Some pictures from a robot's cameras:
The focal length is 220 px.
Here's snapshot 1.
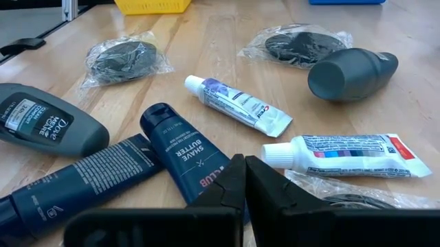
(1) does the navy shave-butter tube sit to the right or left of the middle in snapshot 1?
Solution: left
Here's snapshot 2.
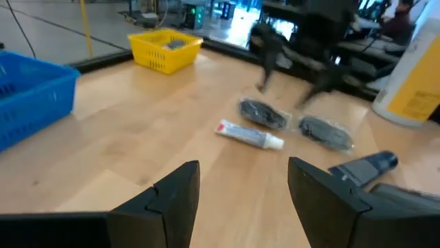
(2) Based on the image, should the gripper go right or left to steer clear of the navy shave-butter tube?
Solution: left
